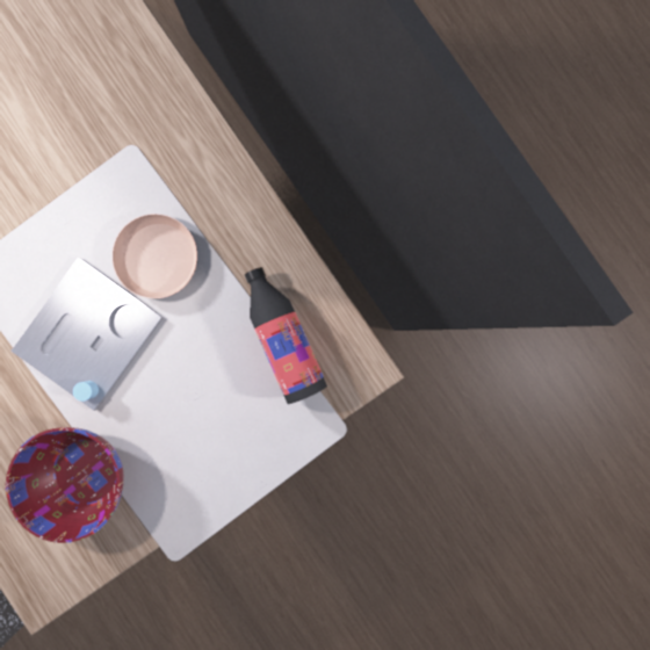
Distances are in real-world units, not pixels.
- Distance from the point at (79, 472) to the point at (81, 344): 0.196 m
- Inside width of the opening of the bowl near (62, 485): 0.151 m
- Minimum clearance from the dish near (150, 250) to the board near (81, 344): 0.009 m
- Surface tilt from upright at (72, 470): 90 deg
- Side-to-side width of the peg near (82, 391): 0.027 m
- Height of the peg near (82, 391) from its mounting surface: 0.019 m
